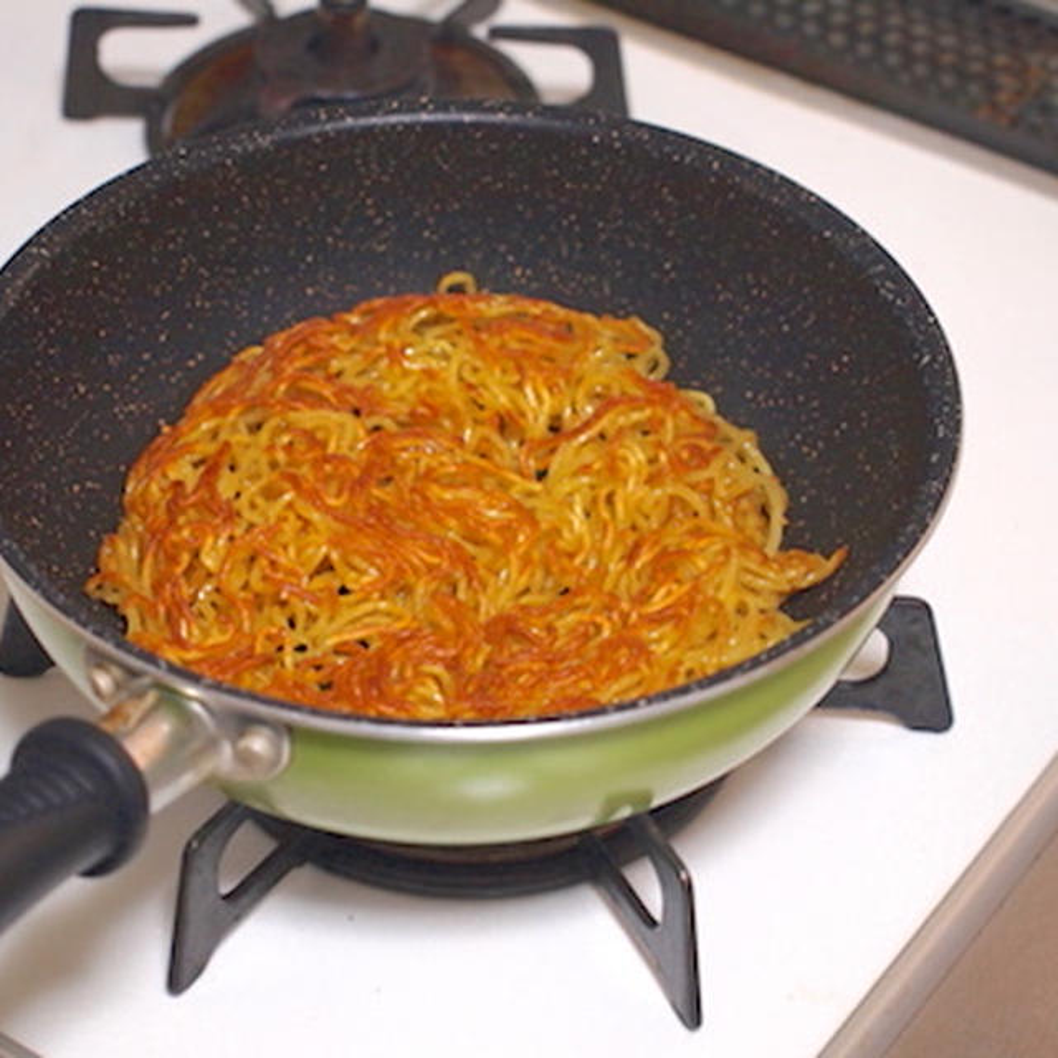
What's the distance to the fried noodle at x=452, y=518 from the camera position? Report lengths in cm. Round it.
=> 79
how far apart the stove burner at x=457, y=881 and the stove grate prong at x=643, y=924
Report lengths in cm. Round it.
=> 5
What is the distance between the camera and the stove burner at x=457, y=881? Report lengths in cm. Round it.
=> 73
Say the depth of the stove grate prong at x=643, y=924. Report lengths in cm. Round it.
=> 72
